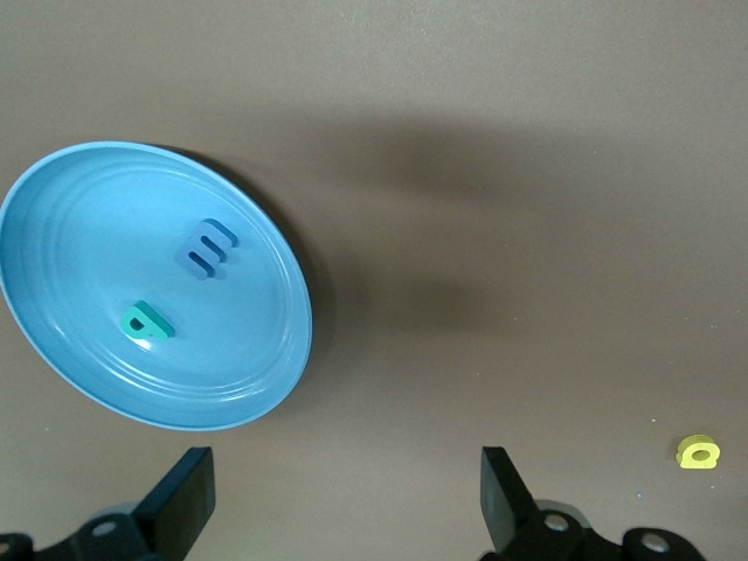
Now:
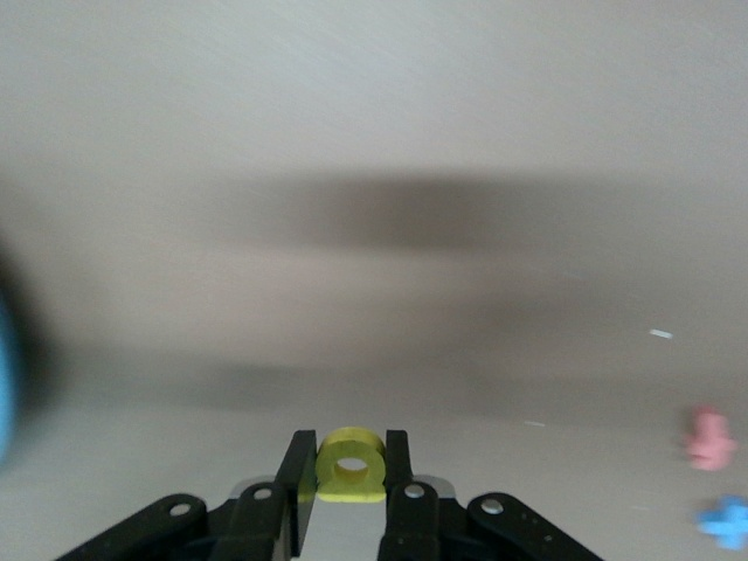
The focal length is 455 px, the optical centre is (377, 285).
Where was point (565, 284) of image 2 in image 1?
[704, 329]
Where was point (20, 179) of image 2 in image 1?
[334, 211]
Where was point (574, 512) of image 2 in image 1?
[662, 483]
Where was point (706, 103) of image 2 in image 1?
out of view
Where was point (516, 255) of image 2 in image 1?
[675, 306]
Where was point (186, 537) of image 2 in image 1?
on the gripper
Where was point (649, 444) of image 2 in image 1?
[732, 444]
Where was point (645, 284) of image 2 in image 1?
out of view
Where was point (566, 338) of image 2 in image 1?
[693, 365]
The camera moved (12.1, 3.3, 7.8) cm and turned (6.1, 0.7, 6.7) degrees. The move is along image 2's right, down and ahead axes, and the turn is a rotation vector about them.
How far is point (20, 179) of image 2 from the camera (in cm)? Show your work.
Same point in image 1: (334, 211)
Lens distortion: small
Corrected for the turn = (334, 211) rotated by (-6.1, -0.7, -6.7) degrees = (323, 266)
Parallax in x = 323 - 20 = 303 px
Pixels from centre = 323 - 377 = -54 px
Depth = (focal length · move right - pixels from centre · move ahead) / parallax = (455 · 12.1 - (-54) · 7.8) / 303 = (5505.5 - (-421.2)) / 303 = 5926.7 / 303 = 19.6 cm
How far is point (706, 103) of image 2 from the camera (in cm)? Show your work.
Same point in image 1: out of view, so can't triangulate
Depth by eye ≈ 17.4 cm
